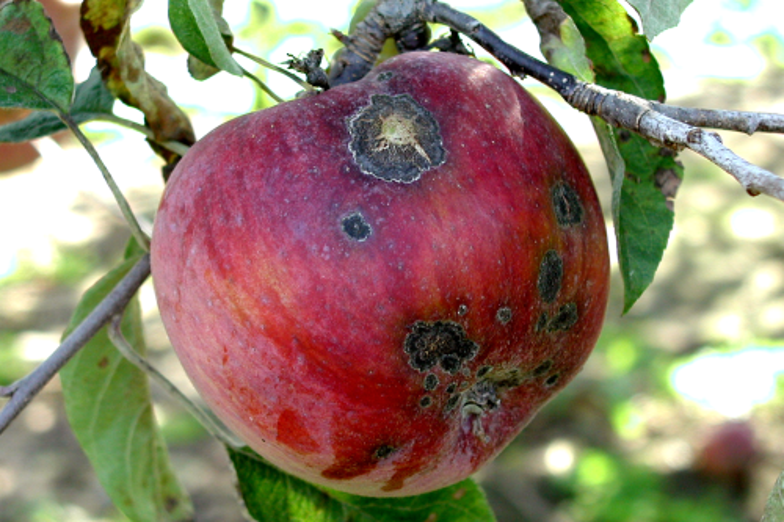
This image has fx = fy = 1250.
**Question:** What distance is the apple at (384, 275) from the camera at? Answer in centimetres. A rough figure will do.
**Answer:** 19

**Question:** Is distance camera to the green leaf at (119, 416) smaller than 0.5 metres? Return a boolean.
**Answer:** True

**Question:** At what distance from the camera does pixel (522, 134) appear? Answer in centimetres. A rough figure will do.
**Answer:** 20

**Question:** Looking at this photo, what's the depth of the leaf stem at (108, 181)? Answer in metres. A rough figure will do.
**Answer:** 0.22

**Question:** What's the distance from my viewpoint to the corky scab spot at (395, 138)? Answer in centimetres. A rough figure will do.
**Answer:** 20

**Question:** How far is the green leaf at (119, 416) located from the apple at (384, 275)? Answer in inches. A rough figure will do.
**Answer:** 4

